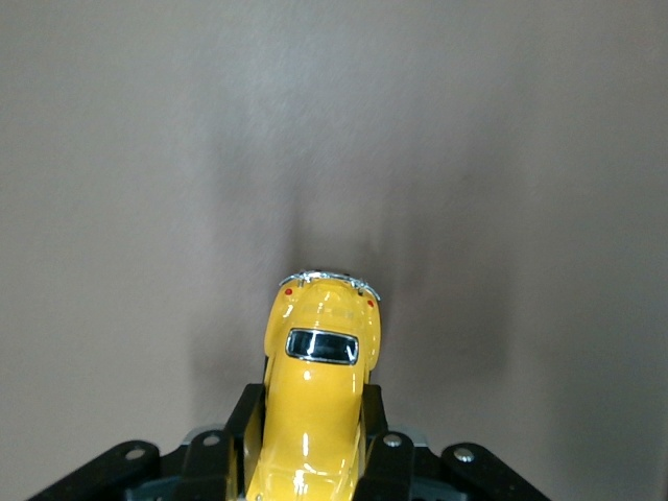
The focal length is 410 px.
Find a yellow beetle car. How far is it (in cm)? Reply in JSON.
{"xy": [324, 329], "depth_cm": 14.8}
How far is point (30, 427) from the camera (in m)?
0.179
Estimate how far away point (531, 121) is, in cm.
16.6
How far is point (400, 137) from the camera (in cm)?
16.6
